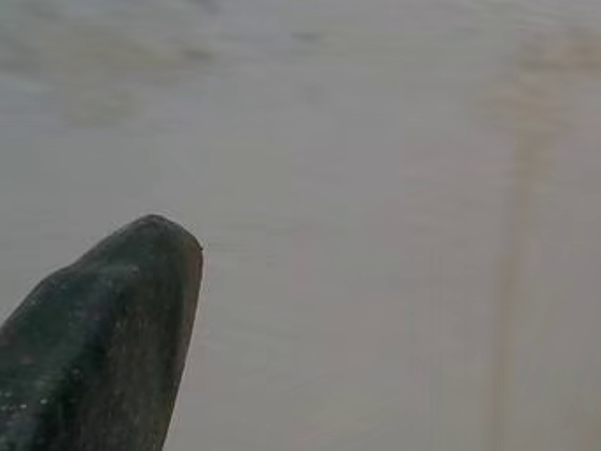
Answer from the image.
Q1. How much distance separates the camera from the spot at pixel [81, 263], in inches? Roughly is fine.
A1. Roughly 3 in from the viewpoint.

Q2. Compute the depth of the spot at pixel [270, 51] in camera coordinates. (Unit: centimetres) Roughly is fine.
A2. Around 34 cm.

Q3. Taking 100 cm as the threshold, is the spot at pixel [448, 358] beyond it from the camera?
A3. No

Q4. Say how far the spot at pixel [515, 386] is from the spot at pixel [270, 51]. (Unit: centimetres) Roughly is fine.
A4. 27 cm

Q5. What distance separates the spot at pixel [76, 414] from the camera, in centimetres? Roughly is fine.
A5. I'd say 7 cm.

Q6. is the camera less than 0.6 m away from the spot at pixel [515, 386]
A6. Yes

